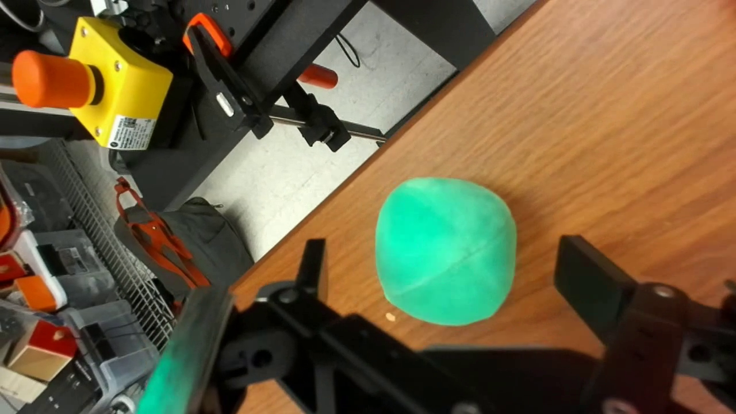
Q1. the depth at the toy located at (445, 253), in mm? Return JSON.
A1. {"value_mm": 168}

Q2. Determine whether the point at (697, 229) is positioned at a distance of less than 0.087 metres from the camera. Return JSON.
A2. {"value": false}

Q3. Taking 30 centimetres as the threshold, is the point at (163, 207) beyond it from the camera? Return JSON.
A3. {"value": true}

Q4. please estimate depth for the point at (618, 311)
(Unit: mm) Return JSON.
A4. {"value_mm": 124}

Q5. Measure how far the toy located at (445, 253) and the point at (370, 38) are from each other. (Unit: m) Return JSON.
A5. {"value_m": 0.861}

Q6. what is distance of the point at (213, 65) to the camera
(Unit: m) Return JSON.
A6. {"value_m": 0.291}

